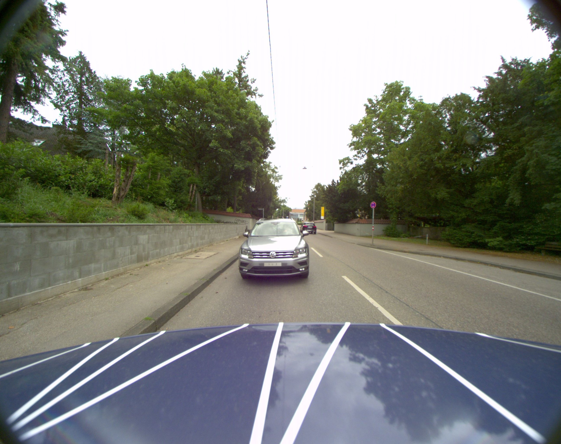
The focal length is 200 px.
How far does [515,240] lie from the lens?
418 inches

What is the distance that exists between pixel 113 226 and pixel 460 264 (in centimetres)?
1337

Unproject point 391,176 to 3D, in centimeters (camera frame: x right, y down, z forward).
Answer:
(745, -320, 1331)

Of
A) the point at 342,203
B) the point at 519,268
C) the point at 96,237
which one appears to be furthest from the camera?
the point at 342,203

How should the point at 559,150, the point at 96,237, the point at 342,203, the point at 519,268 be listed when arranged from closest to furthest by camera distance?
the point at 96,237, the point at 519,268, the point at 559,150, the point at 342,203

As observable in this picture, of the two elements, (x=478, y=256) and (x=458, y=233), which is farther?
(x=458, y=233)

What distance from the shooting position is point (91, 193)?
795 cm

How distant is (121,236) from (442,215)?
17.1m

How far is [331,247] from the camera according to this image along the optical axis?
1240 cm

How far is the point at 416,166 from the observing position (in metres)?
13.6

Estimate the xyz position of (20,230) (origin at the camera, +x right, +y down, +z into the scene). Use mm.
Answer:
(-5001, 121, 3771)

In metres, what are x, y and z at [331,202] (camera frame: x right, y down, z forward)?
(6.99, -3.05, 27.39)

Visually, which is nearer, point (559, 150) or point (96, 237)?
point (96, 237)

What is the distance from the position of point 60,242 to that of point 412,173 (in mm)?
16189

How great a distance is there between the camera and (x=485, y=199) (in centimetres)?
1097

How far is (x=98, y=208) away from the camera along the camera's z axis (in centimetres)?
635

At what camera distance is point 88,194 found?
7723 millimetres

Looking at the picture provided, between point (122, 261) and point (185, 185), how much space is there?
859 cm

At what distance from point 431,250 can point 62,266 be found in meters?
15.7

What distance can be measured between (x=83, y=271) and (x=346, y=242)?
16.2 meters

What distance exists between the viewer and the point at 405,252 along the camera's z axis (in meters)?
11.2

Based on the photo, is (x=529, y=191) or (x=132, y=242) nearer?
(x=132, y=242)

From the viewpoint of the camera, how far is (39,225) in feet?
13.3
